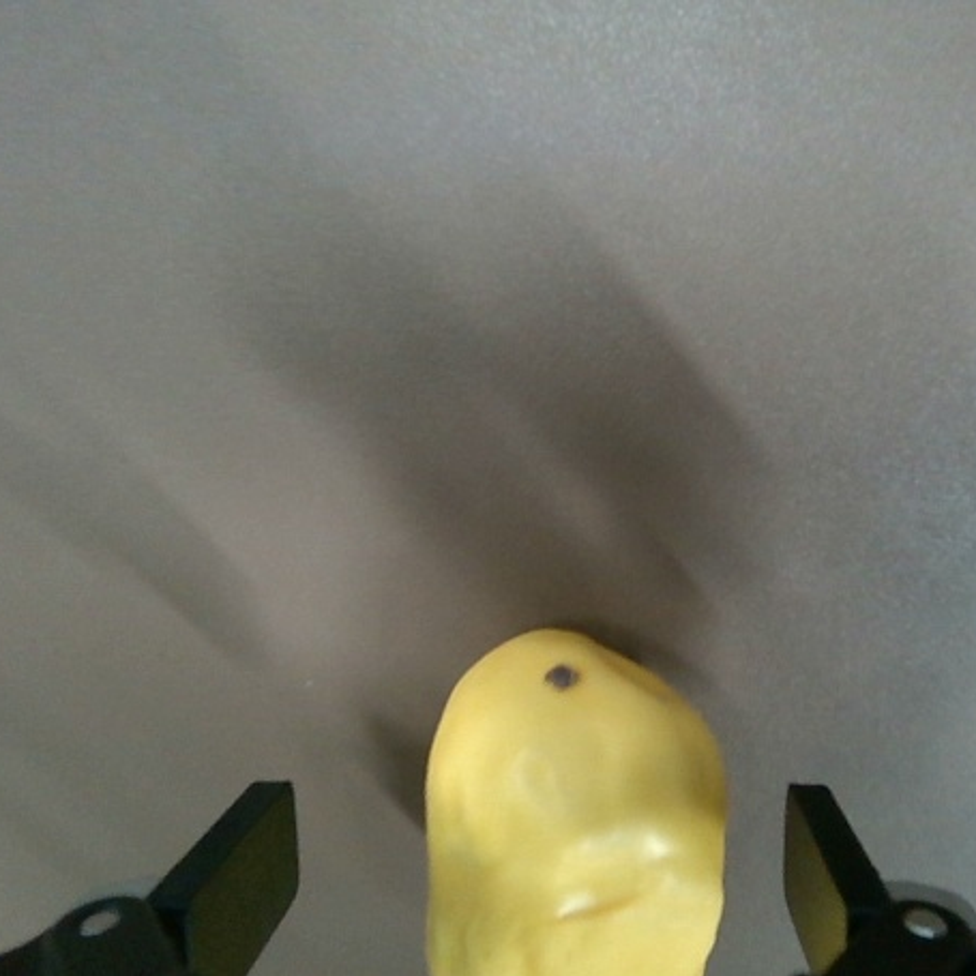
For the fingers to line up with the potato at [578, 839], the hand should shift 8 millimetres right.
